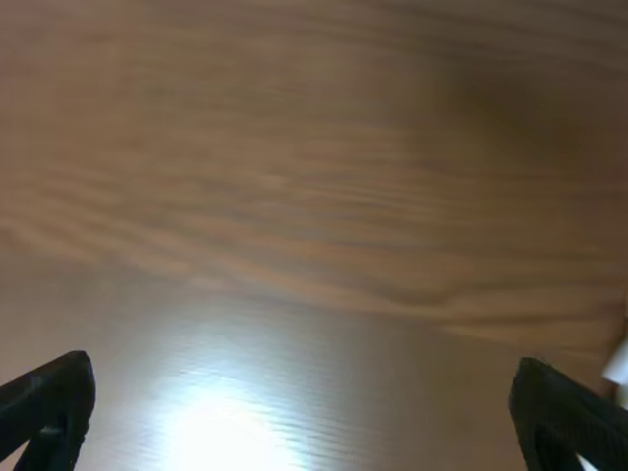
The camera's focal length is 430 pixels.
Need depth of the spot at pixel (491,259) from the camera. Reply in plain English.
The depth of the spot at pixel (491,259) is 11.5 inches.
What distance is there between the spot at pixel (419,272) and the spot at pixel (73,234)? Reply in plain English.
The actual distance between the spot at pixel (419,272) and the spot at pixel (73,234) is close to 10.3 inches.
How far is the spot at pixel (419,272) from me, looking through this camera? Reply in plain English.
Relative to the camera, the spot at pixel (419,272) sits at a depth of 11.7 inches.
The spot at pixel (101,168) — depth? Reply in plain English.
The spot at pixel (101,168) lies at roughly 12.6 inches from the camera.
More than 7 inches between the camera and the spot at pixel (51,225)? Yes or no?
yes
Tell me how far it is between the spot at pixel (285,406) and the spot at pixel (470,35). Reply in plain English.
The actual distance between the spot at pixel (285,406) and the spot at pixel (470,35) is close to 11.5 inches.
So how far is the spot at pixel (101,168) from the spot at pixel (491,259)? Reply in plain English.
The estimated distance from the spot at pixel (491,259) to the spot at pixel (101,168) is 11.6 inches.
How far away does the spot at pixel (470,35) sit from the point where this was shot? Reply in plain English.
The depth at the spot at pixel (470,35) is 11.7 inches.
